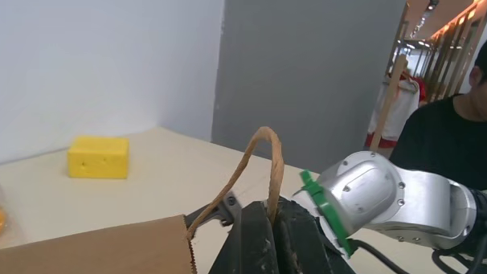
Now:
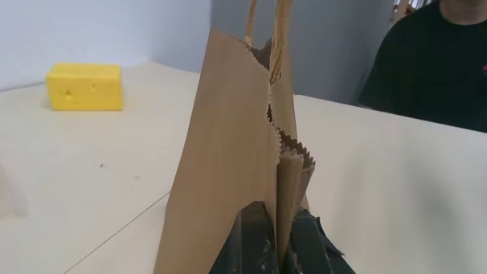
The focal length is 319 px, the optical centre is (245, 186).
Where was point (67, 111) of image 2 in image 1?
[81, 178]
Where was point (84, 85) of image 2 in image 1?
[97, 159]
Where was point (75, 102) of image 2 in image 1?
[89, 171]
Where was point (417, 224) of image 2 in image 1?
out of view
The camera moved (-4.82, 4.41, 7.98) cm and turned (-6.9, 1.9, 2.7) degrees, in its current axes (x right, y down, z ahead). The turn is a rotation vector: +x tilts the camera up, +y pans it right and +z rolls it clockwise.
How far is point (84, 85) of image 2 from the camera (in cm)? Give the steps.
Same point in image 1: (97, 159)
Lens distortion: small
Without the rotation = (97, 159) rotated by (6.9, -1.9, -2.7) degrees = (79, 127)
Disparity in y = 127 − 85 = 42 px
Pixels from centre = 127 − 186 = -59 px
Depth = (focal length × move down − pixels from centre × move ahead) ÷ disparity = (319 × 4.41 − (-59) × 7.98) ÷ 42 = (1406.79 − (-470.82)) ÷ 42 = 1877.61 ÷ 42 = 44.7 cm
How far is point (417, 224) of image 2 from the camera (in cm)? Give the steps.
Same point in image 1: out of view, so can't triangulate
Depth by eye ≈ 30.4 cm
